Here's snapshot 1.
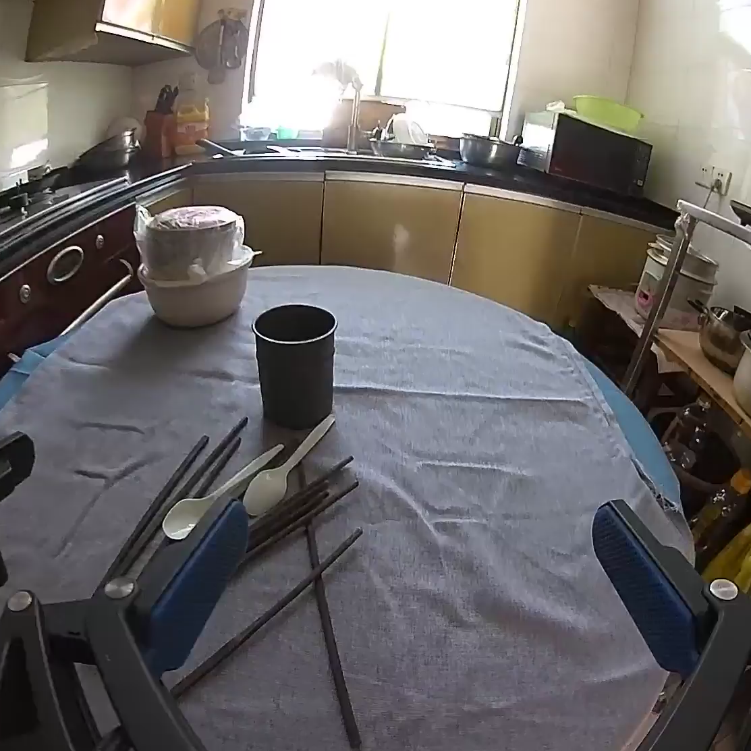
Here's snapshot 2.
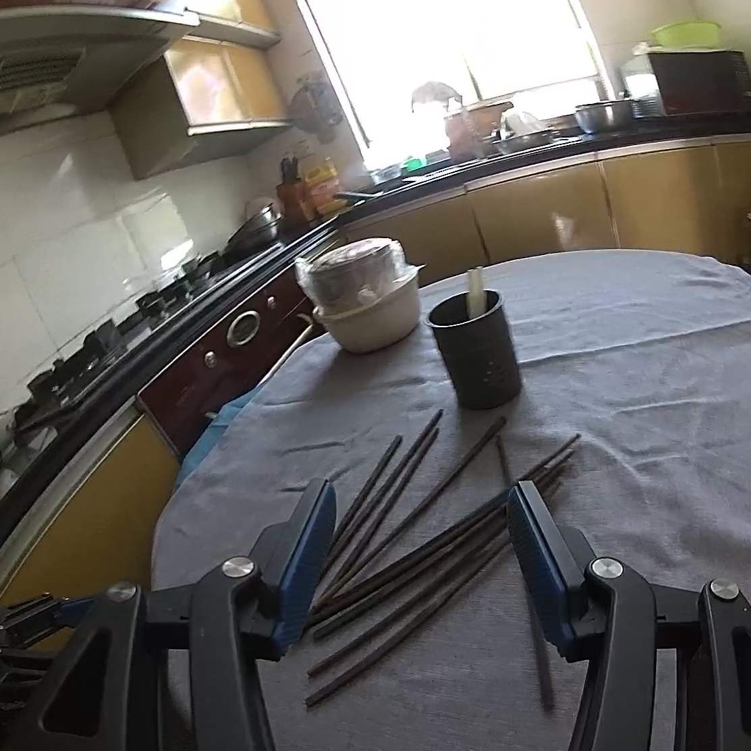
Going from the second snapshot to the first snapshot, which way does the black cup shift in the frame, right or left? Left.
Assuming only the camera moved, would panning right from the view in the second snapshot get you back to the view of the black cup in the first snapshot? Yes.
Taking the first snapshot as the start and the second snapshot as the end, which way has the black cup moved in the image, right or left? Right.
